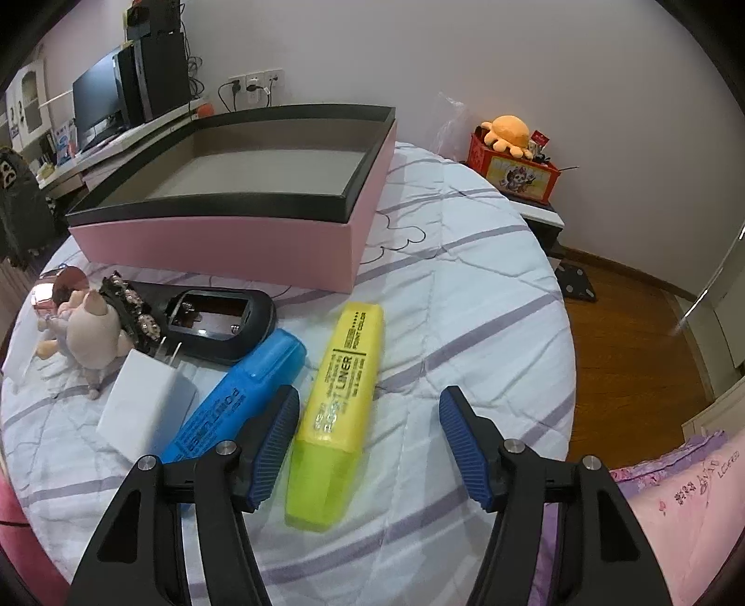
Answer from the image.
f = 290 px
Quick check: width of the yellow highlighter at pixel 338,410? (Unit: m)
0.025

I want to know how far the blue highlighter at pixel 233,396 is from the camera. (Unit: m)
0.106

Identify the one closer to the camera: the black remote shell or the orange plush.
black remote shell

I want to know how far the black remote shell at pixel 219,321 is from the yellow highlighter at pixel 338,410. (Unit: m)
0.082

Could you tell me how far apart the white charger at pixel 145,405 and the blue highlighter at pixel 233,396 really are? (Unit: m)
0.045

